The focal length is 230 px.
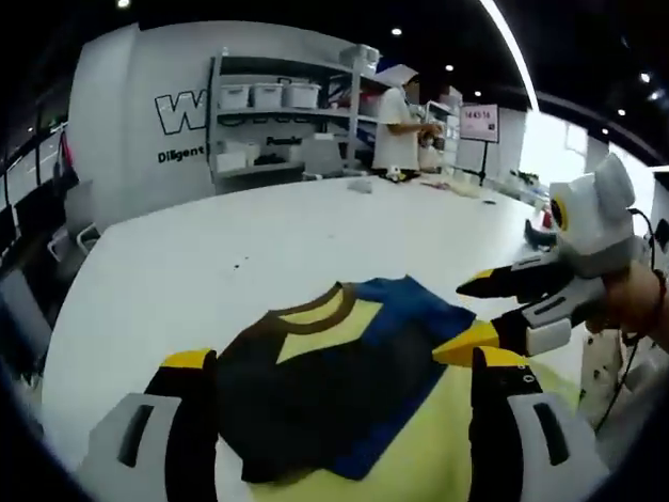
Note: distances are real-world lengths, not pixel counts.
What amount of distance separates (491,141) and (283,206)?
72.97 inches

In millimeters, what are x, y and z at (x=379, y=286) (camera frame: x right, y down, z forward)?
(72, 58, 360)

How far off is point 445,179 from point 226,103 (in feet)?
6.260

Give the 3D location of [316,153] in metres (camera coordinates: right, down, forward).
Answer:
(-0.191, -1.003, 2.180)

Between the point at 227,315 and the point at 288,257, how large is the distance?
180 millimetres

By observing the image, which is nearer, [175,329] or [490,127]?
[175,329]

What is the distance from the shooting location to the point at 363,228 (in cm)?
58.8

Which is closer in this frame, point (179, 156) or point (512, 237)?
point (512, 237)

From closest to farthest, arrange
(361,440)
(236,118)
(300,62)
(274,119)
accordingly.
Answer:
(361,440), (300,62), (236,118), (274,119)

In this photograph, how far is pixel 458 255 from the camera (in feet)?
1.571

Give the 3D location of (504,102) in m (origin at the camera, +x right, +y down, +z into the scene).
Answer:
(4.085, -3.651, 3.414)

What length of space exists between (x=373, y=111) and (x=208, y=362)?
3.092m

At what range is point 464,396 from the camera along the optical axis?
185 mm

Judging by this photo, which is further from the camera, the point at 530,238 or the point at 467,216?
the point at 467,216

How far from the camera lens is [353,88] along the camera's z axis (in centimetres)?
207.6

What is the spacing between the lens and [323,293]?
1.150 feet

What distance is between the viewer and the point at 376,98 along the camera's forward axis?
2.838m

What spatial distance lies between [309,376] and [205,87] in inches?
108.33

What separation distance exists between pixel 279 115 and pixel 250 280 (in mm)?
2541

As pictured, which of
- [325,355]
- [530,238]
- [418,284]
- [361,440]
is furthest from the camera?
[530,238]

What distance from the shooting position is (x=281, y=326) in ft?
0.918

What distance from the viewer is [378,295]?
342 mm

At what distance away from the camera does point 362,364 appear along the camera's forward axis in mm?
232
